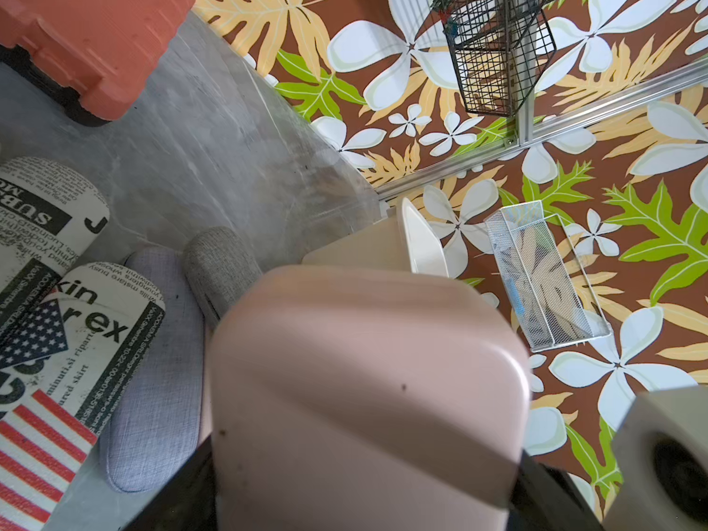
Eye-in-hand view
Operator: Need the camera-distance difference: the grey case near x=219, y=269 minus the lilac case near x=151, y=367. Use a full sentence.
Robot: How much farther the grey case near x=219, y=269 is than the lilac case near x=151, y=367 from the camera: 0.035 m.
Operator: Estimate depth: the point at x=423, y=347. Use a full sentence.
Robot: Seen from the camera, the point at x=423, y=347 lies at a depth of 0.066 m.
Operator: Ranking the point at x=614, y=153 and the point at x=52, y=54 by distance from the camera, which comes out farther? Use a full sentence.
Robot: In terms of distance to the camera, between the point at x=614, y=153 and the point at x=52, y=54 the larger belongs to the point at x=614, y=153.
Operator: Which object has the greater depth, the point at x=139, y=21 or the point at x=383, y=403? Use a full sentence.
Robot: For the point at x=139, y=21 versus the point at x=383, y=403, the deeper object is the point at x=139, y=21.
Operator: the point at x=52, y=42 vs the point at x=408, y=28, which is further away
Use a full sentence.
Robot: Depth comparison of the point at x=52, y=42 and the point at x=408, y=28: the farther is the point at x=408, y=28.
